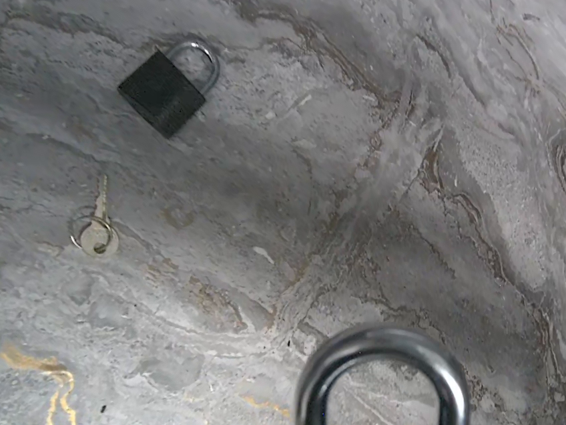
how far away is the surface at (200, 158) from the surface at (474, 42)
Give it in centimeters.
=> 23.3 cm.
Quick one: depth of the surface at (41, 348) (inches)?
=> 9.5 in.
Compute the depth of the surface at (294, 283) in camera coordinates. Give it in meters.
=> 0.283 m.
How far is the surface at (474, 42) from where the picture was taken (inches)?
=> 13.6 in.
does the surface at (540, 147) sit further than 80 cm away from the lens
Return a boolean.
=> False
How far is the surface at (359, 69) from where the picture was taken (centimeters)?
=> 30.9 cm.
